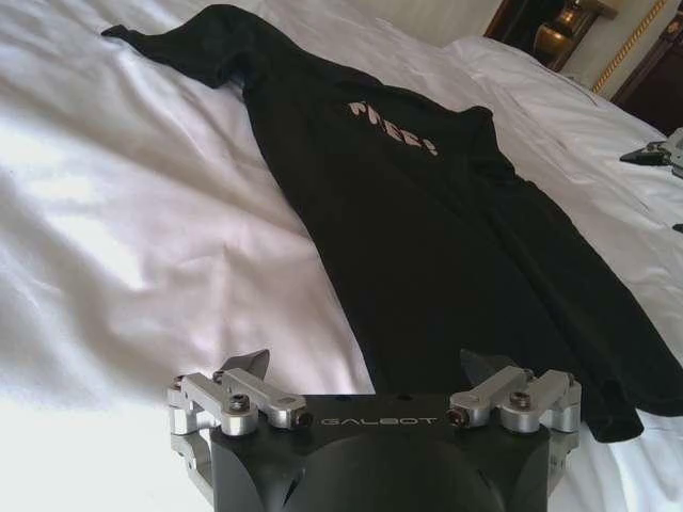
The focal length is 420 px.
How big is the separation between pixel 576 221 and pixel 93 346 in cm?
64.5

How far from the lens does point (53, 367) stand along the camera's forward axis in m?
0.185

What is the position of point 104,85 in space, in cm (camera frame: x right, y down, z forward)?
(-21.4, -15.8, 37.4)

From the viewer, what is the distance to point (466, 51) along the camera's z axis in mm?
1694

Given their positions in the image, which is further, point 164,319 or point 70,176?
point 70,176

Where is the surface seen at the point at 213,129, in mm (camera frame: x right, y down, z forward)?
(-121, -123, 392)

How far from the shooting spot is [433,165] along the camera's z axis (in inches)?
23.06

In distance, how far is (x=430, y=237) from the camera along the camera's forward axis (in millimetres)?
373

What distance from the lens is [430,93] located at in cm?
88.1

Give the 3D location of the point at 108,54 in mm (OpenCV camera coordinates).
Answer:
(-234, -206, 416)

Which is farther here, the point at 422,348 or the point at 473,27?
the point at 473,27

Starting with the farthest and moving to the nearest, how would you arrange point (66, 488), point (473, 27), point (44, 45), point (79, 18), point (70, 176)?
point (473, 27) → point (79, 18) → point (44, 45) → point (70, 176) → point (66, 488)

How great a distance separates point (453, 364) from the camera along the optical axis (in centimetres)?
27.6

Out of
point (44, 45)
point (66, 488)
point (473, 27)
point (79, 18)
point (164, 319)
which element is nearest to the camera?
point (66, 488)

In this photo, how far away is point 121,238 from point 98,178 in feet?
0.193

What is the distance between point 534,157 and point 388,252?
67.3 centimetres

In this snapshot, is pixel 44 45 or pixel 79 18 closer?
pixel 44 45

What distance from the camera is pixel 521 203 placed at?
1.918 ft

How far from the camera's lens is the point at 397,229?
0.364 metres

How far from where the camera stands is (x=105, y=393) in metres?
0.187

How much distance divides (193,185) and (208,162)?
0.043 metres

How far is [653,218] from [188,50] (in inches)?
33.31

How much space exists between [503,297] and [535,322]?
1.20 inches
